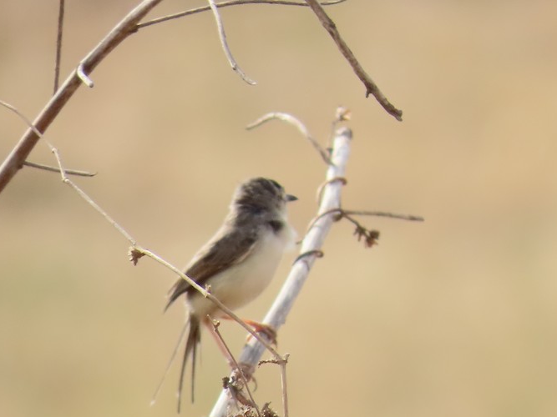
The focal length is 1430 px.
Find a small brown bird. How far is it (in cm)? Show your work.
Pixel: (235, 261)
Edges: (178, 409), (278, 185)
Size in the image = √((278 - 178)² + (409 - 185)²) = 245 px
True size ≈ 12.2 cm
Depth = focal length · true size / size in the image = 1430 · 12.2 / 245 = 71.2 cm
